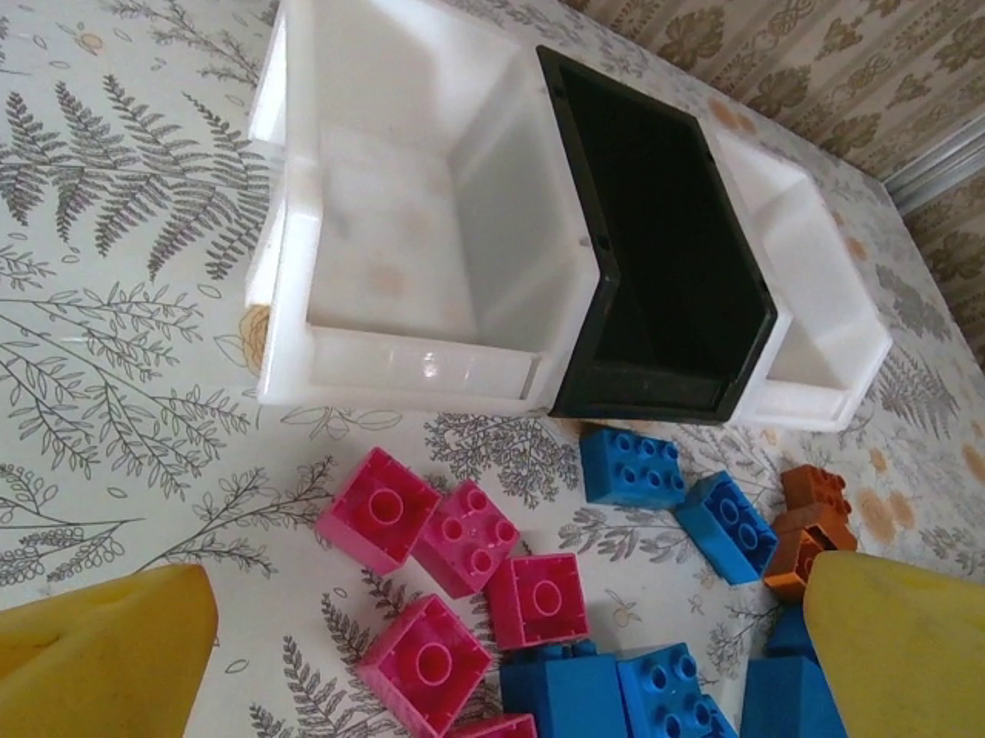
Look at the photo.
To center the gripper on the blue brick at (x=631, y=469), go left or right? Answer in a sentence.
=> From the hand's current position, the blue brick at (x=631, y=469) is to the right.
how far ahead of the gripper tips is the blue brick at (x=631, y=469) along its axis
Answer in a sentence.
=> The approach-axis offset between the TCP and the blue brick at (x=631, y=469) is 16.3 cm.
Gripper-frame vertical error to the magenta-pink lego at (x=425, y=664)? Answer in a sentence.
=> For the arm to point straight at the magenta-pink lego at (x=425, y=664), its up/down shift in the gripper frame is 10.3 cm down.
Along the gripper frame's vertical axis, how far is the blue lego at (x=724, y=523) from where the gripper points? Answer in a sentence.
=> The up/down move of the end effector in its own frame that lines it up with the blue lego at (x=724, y=523) is 12.9 cm down.
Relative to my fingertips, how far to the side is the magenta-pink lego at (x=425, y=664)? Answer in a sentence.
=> Measured left/right from the fingertips, the magenta-pink lego at (x=425, y=664) sits 2.6 cm left.
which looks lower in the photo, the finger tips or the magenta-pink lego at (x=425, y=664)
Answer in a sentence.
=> In the photo, the magenta-pink lego at (x=425, y=664) appears lower than the finger tips.
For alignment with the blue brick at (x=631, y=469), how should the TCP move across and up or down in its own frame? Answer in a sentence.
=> To center the blue brick at (x=631, y=469) on the tool axis, the gripper moves 6.0 cm right and 9.3 cm down.
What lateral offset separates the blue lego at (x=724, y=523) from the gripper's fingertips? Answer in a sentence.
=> The side offset from the fingertips to the blue lego at (x=724, y=523) works out to 11.2 cm right.
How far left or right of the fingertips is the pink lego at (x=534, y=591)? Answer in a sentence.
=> Measured left/right from the fingertips, the pink lego at (x=534, y=591) sits 1.2 cm right.
